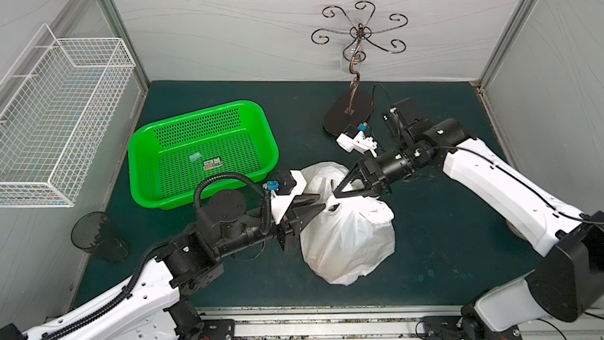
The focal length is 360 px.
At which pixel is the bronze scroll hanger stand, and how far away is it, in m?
(350, 112), 1.131 m
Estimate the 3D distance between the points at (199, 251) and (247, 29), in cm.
72.1
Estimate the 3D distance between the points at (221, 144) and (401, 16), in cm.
62.8
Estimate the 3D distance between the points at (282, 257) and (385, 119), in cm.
44.0
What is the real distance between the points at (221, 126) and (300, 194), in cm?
55.5
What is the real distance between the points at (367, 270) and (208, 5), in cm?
82.7
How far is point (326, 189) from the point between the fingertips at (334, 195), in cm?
3.4
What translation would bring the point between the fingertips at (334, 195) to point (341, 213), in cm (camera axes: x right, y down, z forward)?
1.1, 3.0, -1.8
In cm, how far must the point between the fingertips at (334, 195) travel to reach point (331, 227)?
6.2
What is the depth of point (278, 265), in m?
0.854
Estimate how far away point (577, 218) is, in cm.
44.9
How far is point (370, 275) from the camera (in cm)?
82.9
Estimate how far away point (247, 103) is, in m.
1.062
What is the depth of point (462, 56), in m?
1.189
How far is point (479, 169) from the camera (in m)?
0.524
